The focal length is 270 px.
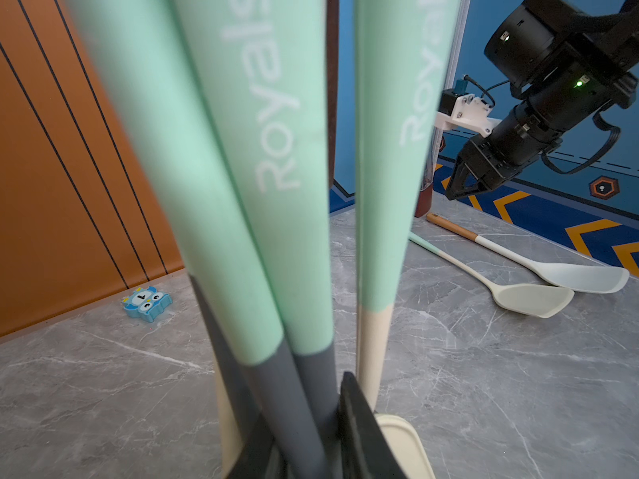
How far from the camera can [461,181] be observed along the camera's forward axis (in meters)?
0.398

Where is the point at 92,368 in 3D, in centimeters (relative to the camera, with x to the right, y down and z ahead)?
(-31.6, 16.8, 37.2)

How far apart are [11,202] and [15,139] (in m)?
0.088

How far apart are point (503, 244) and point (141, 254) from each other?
746mm

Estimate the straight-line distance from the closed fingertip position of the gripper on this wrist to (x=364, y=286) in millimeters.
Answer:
58

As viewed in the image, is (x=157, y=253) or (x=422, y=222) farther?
(x=422, y=222)

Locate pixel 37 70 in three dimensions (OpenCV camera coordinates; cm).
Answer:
(-37.3, -21.0, 34.6)

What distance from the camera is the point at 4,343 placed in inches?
15.95

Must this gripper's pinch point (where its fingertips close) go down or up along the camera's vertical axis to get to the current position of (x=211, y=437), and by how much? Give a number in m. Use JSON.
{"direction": "down", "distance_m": 0.160}

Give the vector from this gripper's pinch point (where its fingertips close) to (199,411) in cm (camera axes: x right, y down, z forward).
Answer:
(-14.6, 14.6, 23.1)

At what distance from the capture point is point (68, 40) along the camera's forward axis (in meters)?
0.352

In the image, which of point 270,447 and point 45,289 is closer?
point 270,447

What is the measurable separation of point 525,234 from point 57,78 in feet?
2.899

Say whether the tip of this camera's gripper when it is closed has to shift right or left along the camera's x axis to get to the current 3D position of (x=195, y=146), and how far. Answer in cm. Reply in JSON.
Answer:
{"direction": "left", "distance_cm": 1.7}

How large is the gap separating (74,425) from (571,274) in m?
0.790

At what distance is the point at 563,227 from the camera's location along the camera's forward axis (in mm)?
623

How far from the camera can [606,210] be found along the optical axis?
552 mm

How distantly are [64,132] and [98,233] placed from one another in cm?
15.8

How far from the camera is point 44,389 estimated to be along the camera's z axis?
1.144ft

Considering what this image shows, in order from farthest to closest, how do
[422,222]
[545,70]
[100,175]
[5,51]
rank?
[422,222] → [100,175] → [5,51] → [545,70]

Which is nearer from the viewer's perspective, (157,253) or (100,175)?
(100,175)

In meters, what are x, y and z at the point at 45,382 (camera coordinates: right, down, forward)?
(-0.366, 0.179, 0.356)

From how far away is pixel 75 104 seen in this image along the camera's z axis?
0.381 m

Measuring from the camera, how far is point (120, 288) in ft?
1.708

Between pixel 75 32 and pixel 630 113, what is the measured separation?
0.909 meters

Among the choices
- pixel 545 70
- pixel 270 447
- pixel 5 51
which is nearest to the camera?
pixel 270 447

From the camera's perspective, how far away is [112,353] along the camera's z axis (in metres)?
0.390
